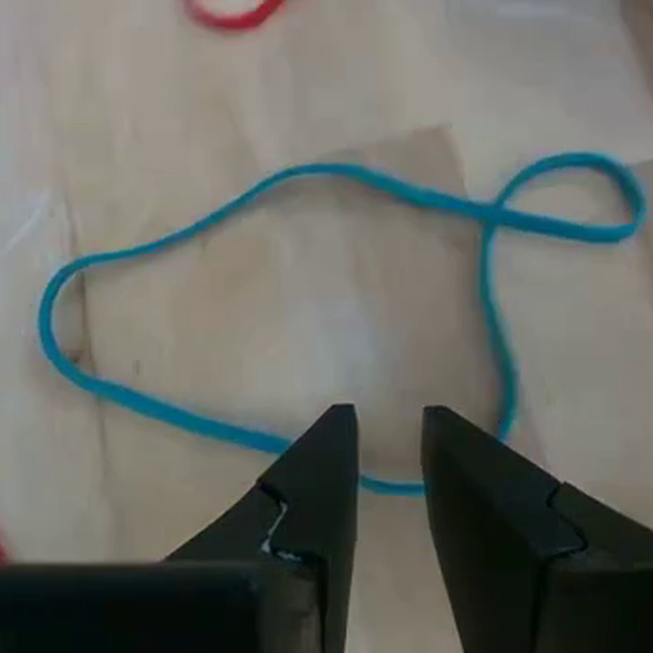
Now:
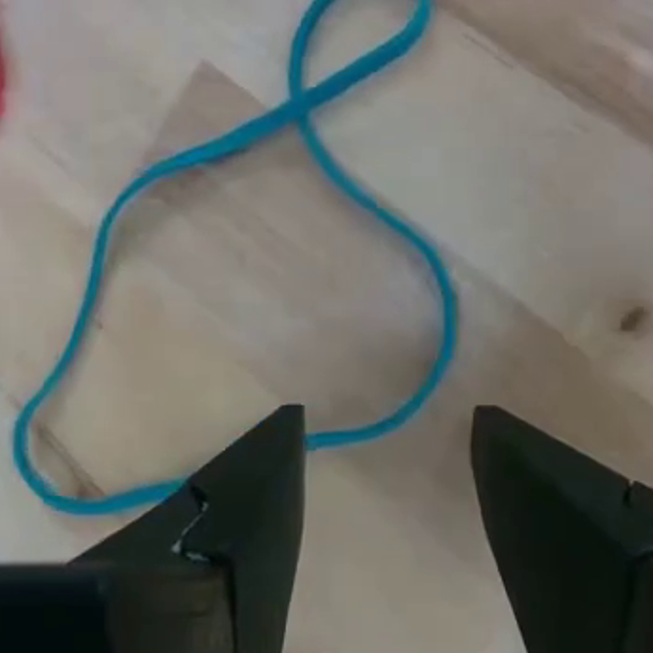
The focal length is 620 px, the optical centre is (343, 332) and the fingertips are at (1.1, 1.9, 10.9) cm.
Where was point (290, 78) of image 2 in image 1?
[502, 192]
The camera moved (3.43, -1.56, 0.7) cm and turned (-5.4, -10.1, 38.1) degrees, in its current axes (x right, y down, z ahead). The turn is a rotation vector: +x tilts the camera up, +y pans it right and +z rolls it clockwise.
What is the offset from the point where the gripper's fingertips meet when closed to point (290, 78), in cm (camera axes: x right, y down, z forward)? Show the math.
In image 1: (502, 192)
Lens distortion: small
With the camera's turn undone = (502, 192) rotated by (5.4, 10.1, -38.1) degrees = (471, 13)
Parallax in x = 471 − 290 = 181 px
Pixels from centre = 471 − 343 = 128 px
Depth = (focal length × move right − pixels from centre × move ahead) / parallax = (620 × 3.43 − 128 × 0.7) / 181 = (2126.6 − 89.6) / 181 = 2037 / 181 = 11.3 cm
Right of the camera = (x − centre x) × depth / focal length = (290 − 343) × 11.3 / 620 = -1.0 cm
Down from the camera = (y − centre y) × depth / focal length = (78 − 332) × 11.3 / 620 = -4.6 cm
Offset = (right, down, depth) − fingertips = (-1.0, -4.6, 11.3) − (1.1, 1.9, 10.9) = (-2.1, -6.5, 0.4) cm
Between the fingers? no
